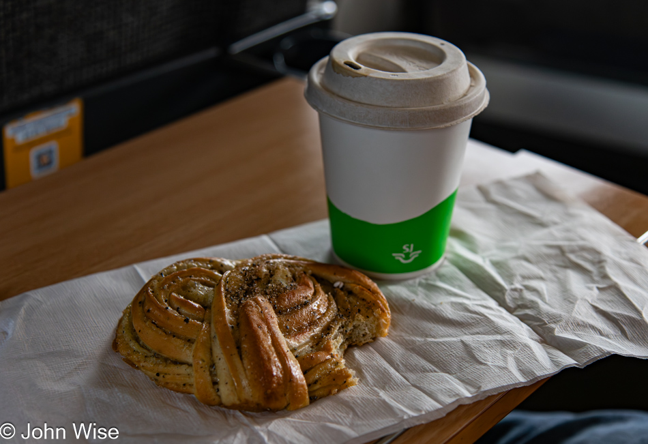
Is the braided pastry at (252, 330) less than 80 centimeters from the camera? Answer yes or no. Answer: Yes
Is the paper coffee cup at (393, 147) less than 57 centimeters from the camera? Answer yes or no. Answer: Yes
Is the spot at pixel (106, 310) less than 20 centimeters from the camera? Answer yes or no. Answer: No
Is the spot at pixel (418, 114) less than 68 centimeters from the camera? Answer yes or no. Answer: Yes
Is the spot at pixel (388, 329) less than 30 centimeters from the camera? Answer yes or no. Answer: No
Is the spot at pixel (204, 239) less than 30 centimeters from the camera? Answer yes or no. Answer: No
